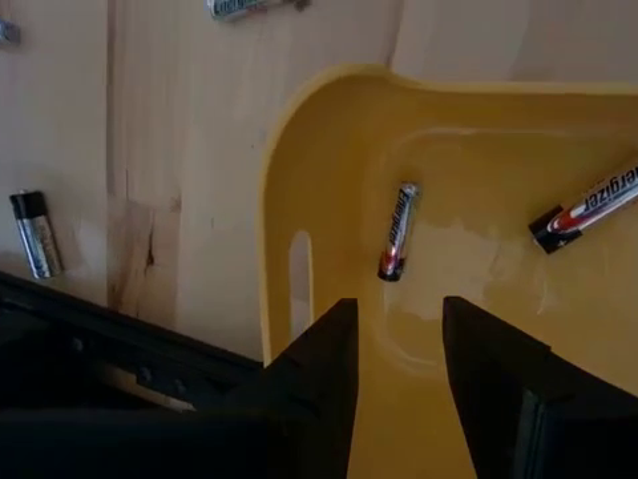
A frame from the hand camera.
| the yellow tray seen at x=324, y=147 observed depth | 139 millimeters |
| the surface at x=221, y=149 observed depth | 208 millimeters |
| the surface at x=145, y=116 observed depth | 217 millimeters |
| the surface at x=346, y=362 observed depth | 81 millimeters |
